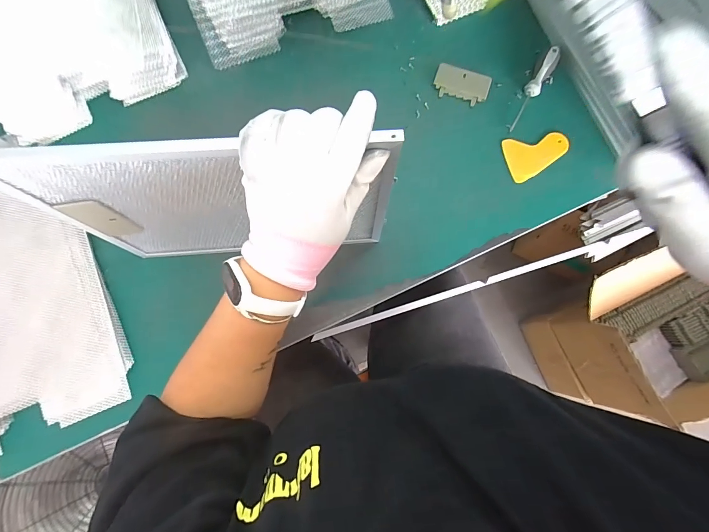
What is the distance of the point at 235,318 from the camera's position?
299mm

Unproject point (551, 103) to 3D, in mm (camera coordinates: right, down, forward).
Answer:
(301, -248, 536)

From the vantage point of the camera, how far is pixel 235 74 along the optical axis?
1.815ft

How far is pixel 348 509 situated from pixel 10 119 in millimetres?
678

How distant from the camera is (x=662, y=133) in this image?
0.587 ft

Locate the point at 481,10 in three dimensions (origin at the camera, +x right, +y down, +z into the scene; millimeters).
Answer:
(212, -424, 583)

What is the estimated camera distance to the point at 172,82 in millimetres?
550

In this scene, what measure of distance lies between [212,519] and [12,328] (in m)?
0.435

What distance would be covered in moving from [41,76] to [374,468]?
679mm

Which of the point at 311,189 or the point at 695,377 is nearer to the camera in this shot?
the point at 311,189

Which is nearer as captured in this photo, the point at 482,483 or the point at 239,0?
the point at 482,483

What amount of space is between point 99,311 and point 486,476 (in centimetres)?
49.3

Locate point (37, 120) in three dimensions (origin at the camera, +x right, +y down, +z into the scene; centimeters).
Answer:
(-46.9, -21.5, 51.9)

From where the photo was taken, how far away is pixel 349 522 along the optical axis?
0.213m

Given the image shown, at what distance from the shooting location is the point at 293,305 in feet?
0.995

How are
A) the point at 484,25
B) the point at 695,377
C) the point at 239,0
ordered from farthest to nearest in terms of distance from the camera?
1. the point at 695,377
2. the point at 484,25
3. the point at 239,0

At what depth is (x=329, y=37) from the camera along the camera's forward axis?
571 mm

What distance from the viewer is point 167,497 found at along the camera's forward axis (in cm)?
24.0

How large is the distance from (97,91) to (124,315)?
1.124ft

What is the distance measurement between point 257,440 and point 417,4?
0.677 meters

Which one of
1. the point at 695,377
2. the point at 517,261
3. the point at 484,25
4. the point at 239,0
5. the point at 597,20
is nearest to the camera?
the point at 597,20

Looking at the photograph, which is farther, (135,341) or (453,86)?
(453,86)

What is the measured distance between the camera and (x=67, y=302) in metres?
0.465
